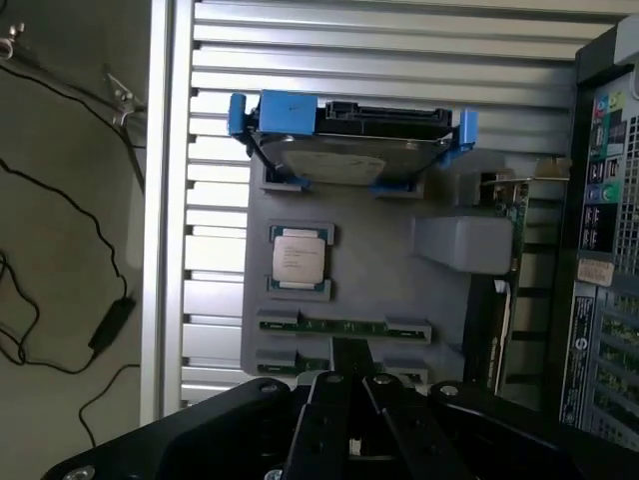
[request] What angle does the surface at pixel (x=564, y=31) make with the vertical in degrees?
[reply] 90
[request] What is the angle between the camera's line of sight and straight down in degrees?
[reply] 2
